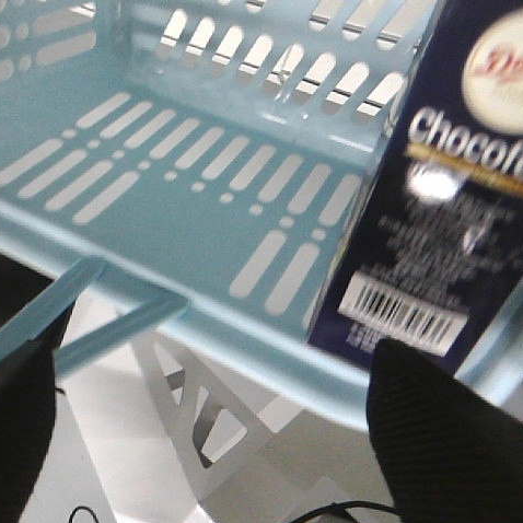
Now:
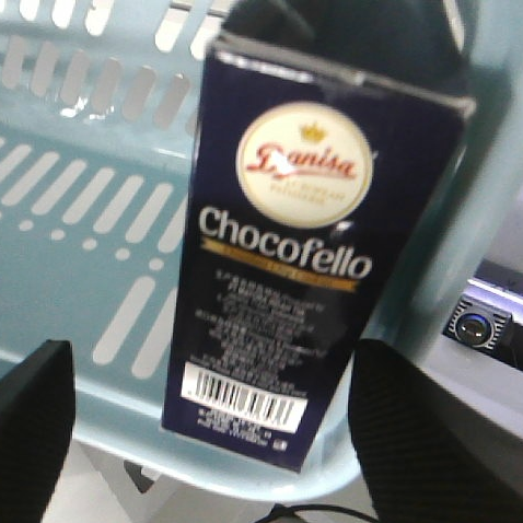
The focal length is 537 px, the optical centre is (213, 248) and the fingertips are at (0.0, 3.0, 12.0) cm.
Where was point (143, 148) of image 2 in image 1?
[276, 122]
